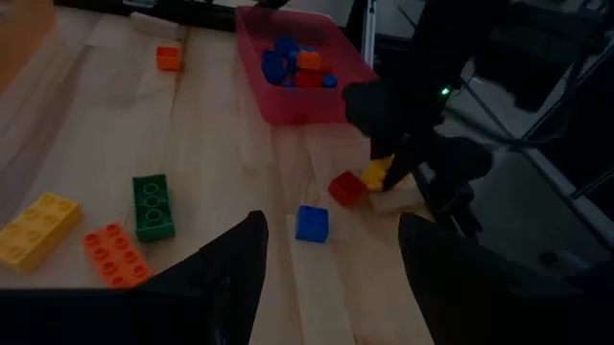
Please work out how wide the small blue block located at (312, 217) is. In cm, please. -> 3.3 centimeters.
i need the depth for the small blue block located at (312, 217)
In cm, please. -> 32.9 centimeters.
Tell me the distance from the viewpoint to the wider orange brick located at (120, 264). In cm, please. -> 25.3 centimeters.
